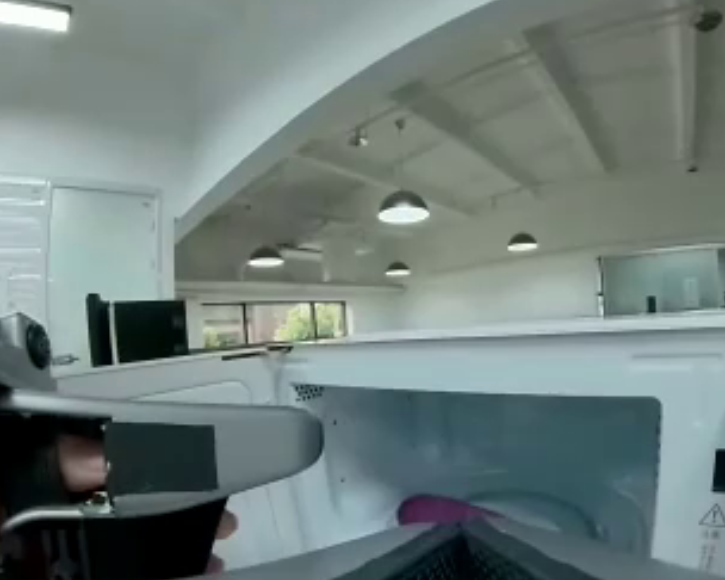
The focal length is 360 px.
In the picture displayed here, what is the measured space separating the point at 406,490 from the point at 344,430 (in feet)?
0.41

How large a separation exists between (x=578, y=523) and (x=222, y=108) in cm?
337.9

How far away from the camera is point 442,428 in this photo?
1.563 ft

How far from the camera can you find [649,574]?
0.150 ft

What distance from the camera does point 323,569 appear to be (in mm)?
71

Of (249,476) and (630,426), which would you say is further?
(630,426)

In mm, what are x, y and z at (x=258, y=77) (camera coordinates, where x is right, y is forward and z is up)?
(-769, 2446, 1460)

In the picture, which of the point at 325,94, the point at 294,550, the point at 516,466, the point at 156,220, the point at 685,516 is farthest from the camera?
the point at 156,220

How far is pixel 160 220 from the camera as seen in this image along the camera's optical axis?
11.074ft

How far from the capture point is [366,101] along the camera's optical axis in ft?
6.04

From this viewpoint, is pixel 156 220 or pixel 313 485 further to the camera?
pixel 156 220

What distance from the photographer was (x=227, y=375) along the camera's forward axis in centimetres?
28.9

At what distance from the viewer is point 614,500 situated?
0.980 ft

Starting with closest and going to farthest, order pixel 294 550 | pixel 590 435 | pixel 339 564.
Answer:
pixel 339 564
pixel 294 550
pixel 590 435

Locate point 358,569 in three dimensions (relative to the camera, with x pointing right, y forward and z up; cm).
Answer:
(-0.4, 7.0, -6.4)

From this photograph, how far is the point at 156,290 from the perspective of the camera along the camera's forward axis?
10.774ft

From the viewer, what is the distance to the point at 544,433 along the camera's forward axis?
38.8 centimetres

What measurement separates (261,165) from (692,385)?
2.73 meters

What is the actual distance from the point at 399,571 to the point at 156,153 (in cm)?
410.6

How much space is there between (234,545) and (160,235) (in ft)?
11.93

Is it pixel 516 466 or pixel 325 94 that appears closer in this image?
pixel 516 466

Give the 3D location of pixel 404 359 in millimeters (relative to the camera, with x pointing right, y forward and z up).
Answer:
(26, 228, -44)

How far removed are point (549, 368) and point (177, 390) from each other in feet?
0.84
